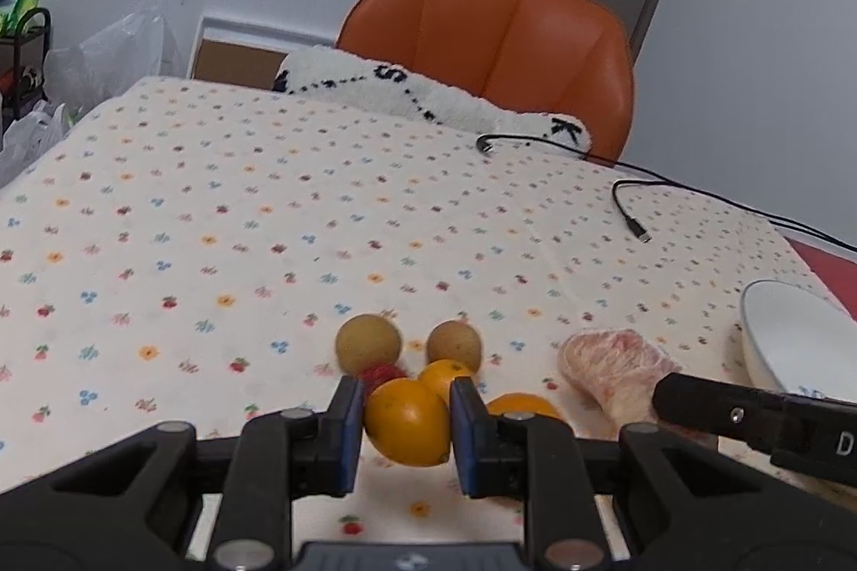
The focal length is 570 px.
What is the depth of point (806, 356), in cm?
33.2
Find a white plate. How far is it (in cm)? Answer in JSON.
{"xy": [805, 346], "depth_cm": 33.6}
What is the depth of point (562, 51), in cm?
83.9
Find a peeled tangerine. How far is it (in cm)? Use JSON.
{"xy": [615, 367], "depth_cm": 22.4}
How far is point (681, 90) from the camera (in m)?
1.471
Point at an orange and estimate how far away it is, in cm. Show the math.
Pixel: (405, 415)
Endpoints: (407, 378), (407, 465)
Size in pixels = 465 - 378 = 87 px
True size ≈ 2.3 cm
Depth = focal length × true size / size in pixels = 570 × 2.3 / 87 = 15.1 cm
